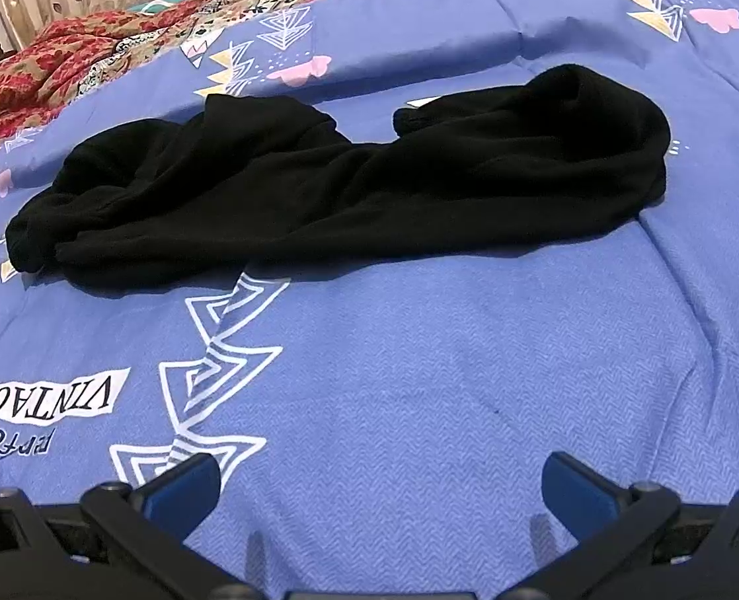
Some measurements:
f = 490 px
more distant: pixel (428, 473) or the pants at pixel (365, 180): the pants at pixel (365, 180)
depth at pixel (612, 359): 19.4 cm
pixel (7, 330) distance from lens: 34.5 cm
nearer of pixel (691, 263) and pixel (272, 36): pixel (691, 263)
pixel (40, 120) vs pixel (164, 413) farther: pixel (40, 120)
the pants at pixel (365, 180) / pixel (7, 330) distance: 32.5 cm
